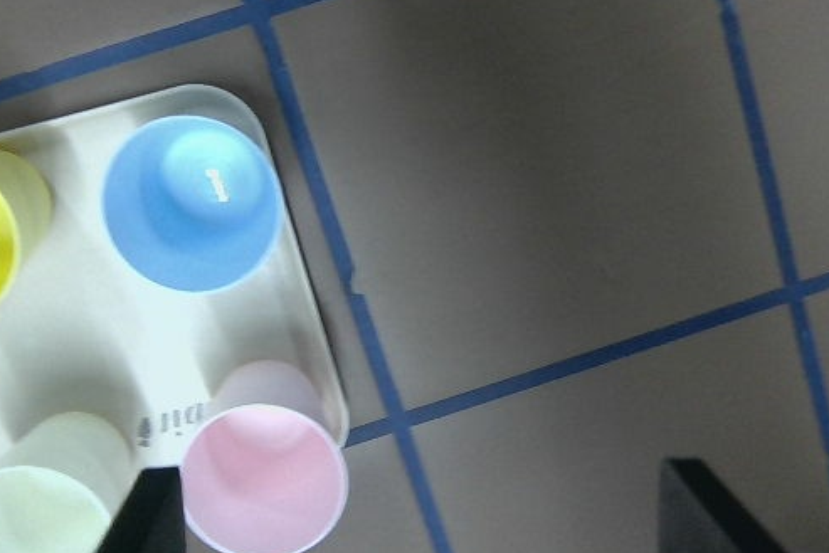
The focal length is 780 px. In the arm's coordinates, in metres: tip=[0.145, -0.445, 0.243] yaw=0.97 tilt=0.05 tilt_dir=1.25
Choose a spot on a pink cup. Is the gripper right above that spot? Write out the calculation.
Pink cup: at (263, 469)
Going straight down, the gripper lands at: (362, 263)
Error right in the picture ≈ -0.052 m
Error up in the picture ≈ -0.097 m
Picture right, in the arm's axes = (cos(yaw), sin(yaw)) = (cos(0.97), sin(0.97)) = (0.565, 0.825)
Picture up, in the arm's axes = (-sin(yaw), cos(yaw)) = (-0.825, 0.565)
Move = error right × picture right + error up × picture up = -0.052 × (0.565, 0.825) + (-0.097) × (-0.825, 0.565) = (0.051, -0.098) m
Goal = tip + move = (0.145, -0.445) + (0.051, -0.098) = (0.196, -0.543) m
Distance to move = √(0.051² + (-0.098)²) = 0.110 m
Lined up (within 0.02 m)? 0.110 ≥ 0.02, so no
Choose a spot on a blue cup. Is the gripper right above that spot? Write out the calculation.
Blue cup: at (192, 189)
Going straight down, the gripper lands at: (362, 263)
Error right in the picture ≈ -0.083 m
Error up in the picture ≈ 0.041 m
Picture right, in the arm's axes = (cos(yaw), sin(yaw)) = (cos(0.97), sin(0.97)) = (0.565, 0.825)
Picture up, in the arm's axes = (-sin(yaw), cos(yaw)) = (-0.825, 0.565)
Move = error right × picture right + error up × picture up = -0.083 × (0.565, 0.825) + 0.041 × (-0.825, 0.565) = (-0.081, -0.045) m
Goal = tip + move = (0.145, -0.445) + (-0.081, -0.045) = (0.064, -0.490) m
Distance to move = √((-0.081)² + (-0.045)²) = 0.093 m
Lined up (within 0.02 m)? 0.093 ≥ 0.02, so no
